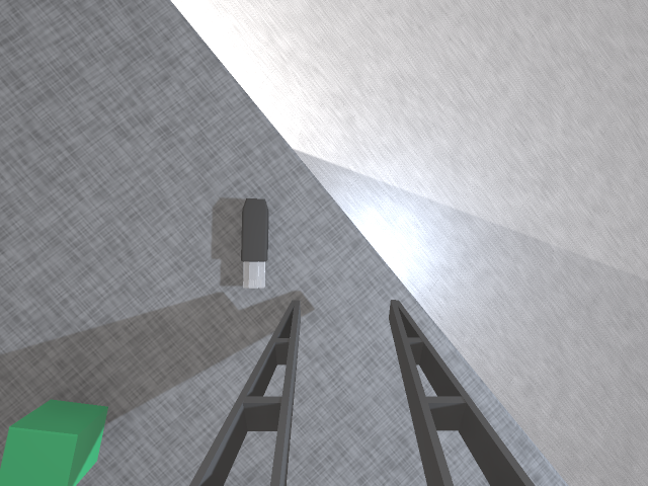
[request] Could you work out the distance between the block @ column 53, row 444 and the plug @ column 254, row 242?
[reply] 5.2 inches
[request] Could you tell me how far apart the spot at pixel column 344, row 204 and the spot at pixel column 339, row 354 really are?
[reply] 30.0 inches
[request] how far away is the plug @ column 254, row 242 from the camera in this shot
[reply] 7.4 inches
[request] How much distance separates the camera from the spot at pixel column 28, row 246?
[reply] 7.4 inches
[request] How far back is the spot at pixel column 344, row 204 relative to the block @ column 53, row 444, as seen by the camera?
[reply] 31.0 inches
